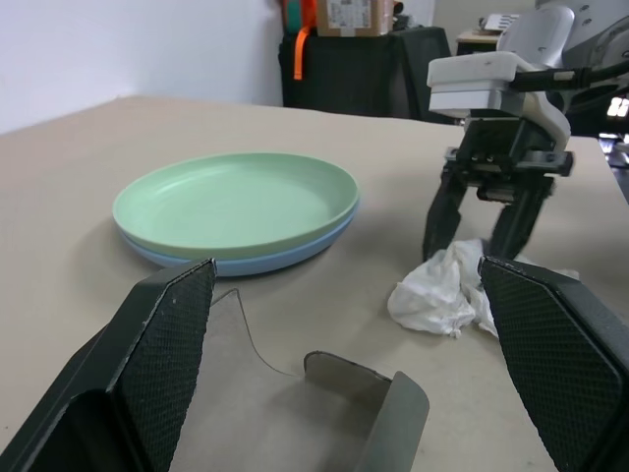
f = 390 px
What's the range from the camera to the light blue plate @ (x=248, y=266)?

0.250 meters.

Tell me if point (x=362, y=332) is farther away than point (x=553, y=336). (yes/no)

Yes.

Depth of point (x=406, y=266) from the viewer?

0.276 meters.

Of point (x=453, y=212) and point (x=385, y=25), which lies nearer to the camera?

Point (x=453, y=212).

